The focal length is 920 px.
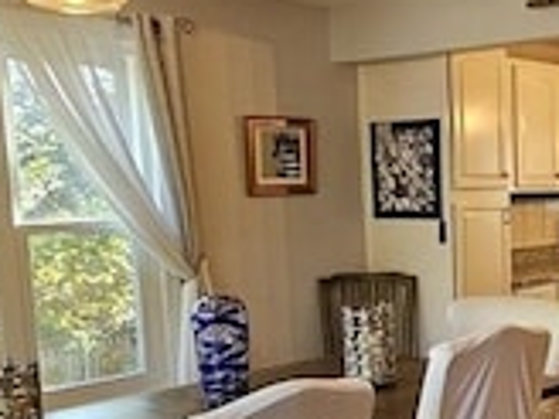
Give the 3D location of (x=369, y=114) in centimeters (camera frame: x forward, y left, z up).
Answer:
(481, -48, 48)

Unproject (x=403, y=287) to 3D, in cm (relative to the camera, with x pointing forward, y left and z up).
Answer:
(463, -63, -39)

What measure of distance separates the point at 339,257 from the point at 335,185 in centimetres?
36

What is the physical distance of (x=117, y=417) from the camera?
9.20 ft

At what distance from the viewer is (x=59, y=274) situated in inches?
158

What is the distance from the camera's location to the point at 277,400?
5.77ft

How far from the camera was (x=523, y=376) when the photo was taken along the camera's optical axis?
237 cm

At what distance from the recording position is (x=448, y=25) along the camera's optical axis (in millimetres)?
4173

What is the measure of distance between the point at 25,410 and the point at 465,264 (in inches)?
104

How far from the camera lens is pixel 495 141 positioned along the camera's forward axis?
15.5 feet

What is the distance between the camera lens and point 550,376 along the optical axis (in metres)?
2.89

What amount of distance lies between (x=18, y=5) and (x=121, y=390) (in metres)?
1.54

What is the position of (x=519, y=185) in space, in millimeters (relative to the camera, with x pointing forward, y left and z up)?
(4930, -1311, 142)

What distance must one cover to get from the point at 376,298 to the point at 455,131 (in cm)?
92

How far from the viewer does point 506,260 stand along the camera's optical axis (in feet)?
15.3

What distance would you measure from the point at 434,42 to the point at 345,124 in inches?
29.7

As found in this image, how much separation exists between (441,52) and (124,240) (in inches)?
63.3

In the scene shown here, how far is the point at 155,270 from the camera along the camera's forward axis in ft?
13.8
